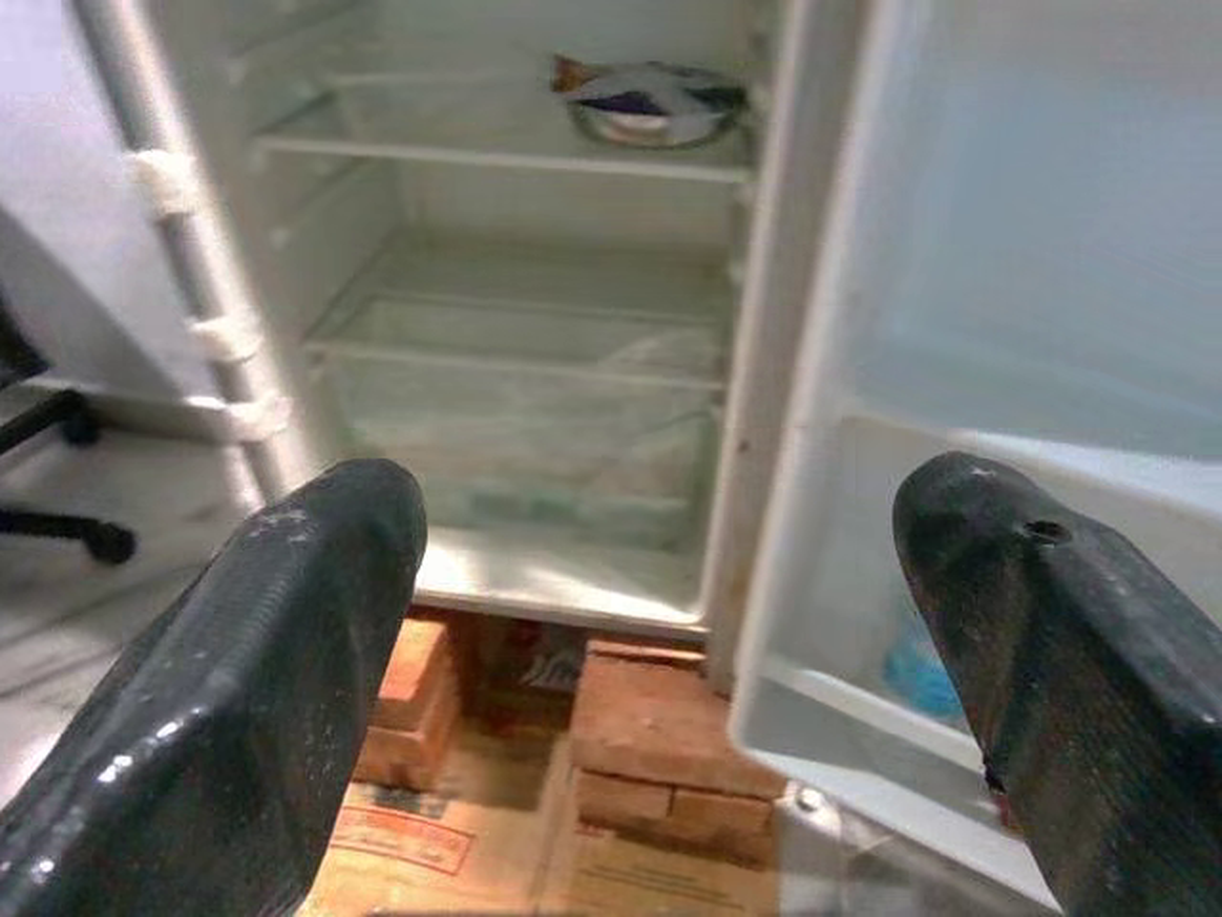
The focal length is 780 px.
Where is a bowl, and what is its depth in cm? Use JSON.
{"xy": [650, 130], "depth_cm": 55.0}
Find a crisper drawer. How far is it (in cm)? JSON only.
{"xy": [518, 409], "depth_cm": 72.0}
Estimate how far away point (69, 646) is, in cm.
97.8
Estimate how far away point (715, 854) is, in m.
0.807
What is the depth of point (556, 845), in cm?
81.5
